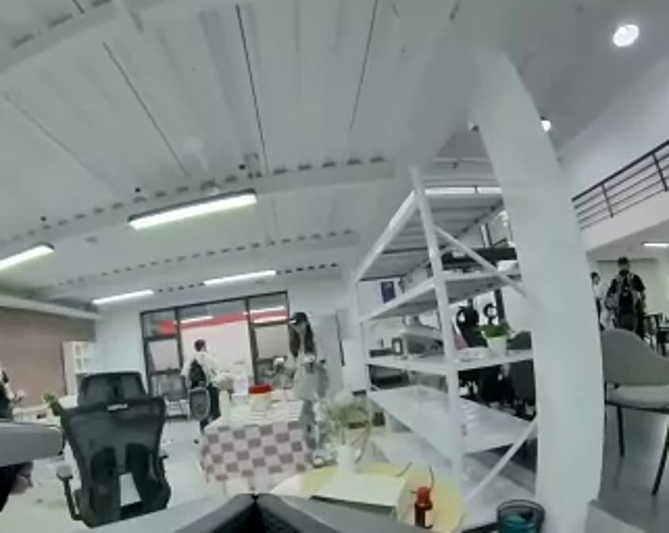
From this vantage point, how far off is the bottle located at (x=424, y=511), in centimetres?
60.8 centimetres
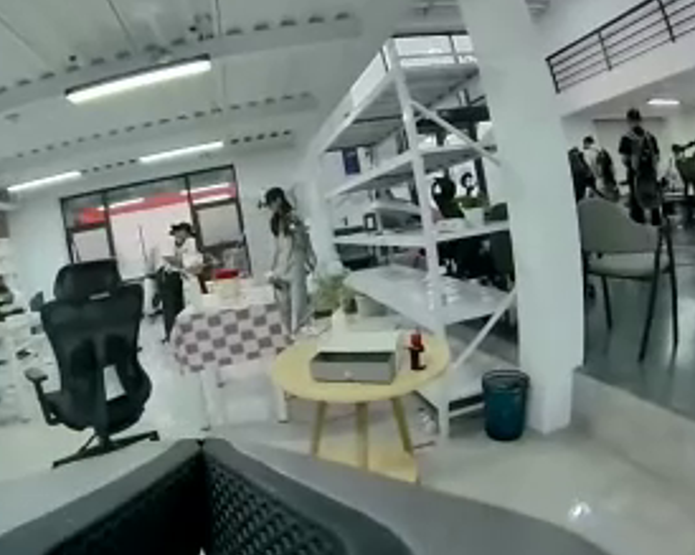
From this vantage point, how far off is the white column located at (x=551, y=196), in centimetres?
181.0 centimetres
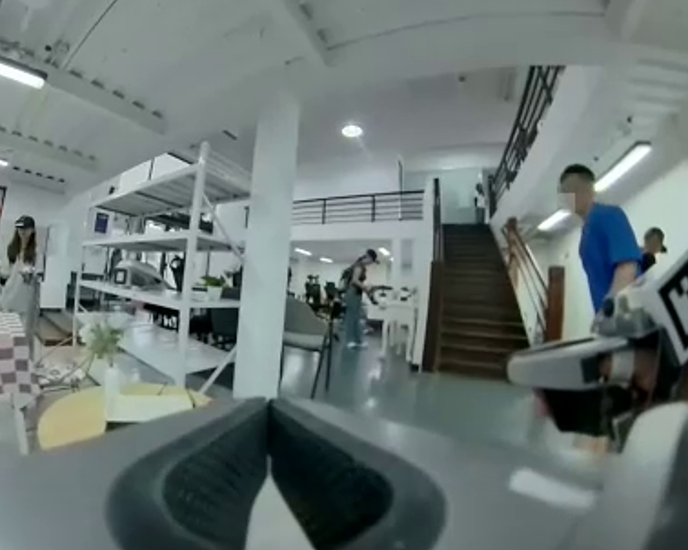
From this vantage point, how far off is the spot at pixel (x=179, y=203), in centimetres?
211.6 centimetres
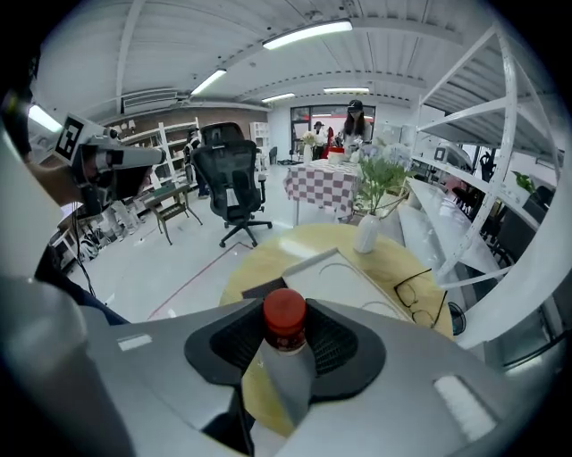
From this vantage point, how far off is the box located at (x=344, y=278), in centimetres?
23.7 centimetres
